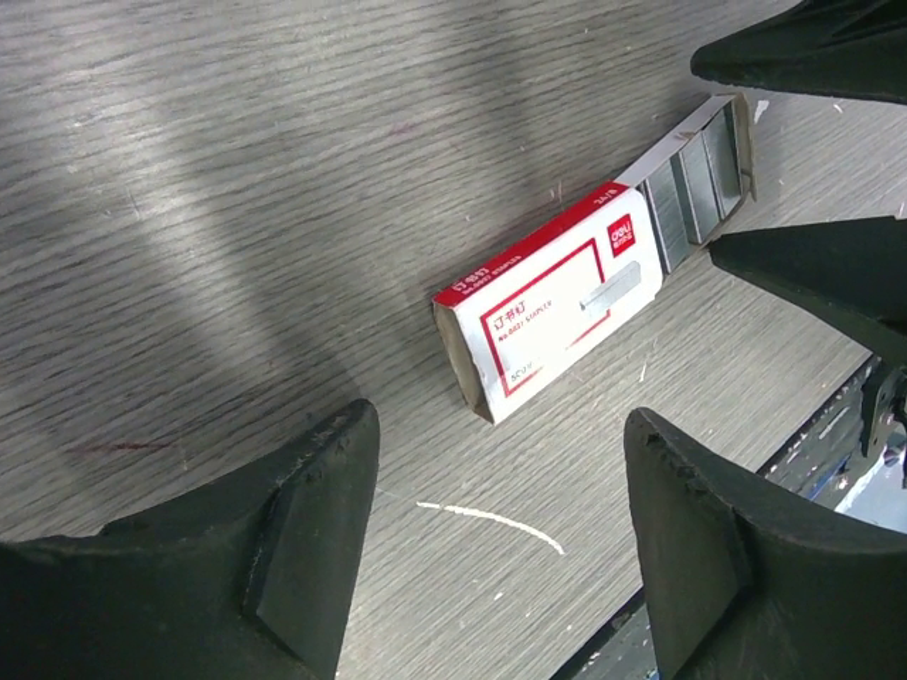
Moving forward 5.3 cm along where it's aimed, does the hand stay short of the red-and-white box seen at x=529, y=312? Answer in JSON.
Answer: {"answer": false}
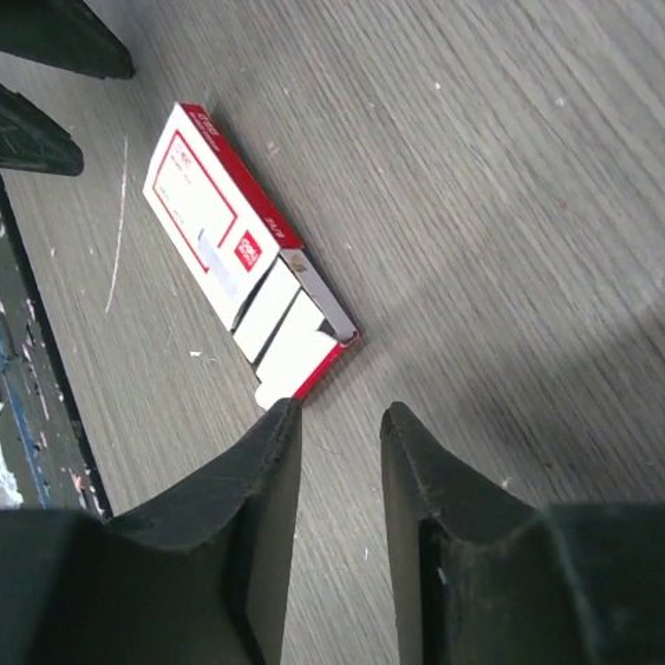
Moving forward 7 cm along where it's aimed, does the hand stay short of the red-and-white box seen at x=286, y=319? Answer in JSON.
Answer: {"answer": false}
